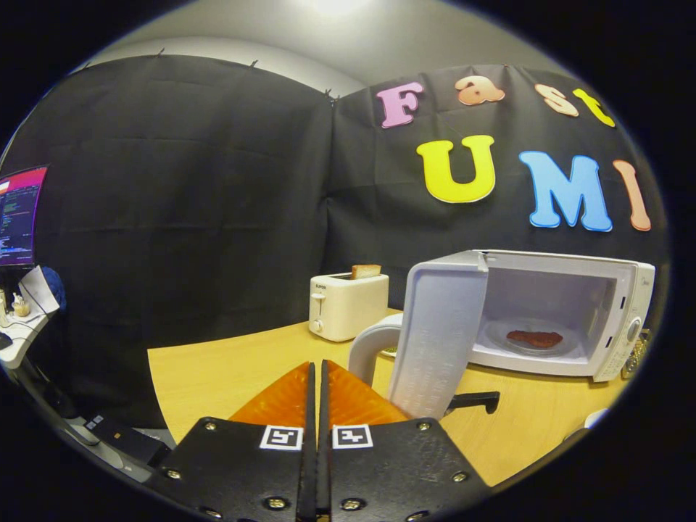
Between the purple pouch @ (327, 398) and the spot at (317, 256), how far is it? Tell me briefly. This photo doesn't show any purple pouch.
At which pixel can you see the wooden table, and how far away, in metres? (214, 370), 0.333 meters
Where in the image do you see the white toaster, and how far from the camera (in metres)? (348, 304), 0.522 meters
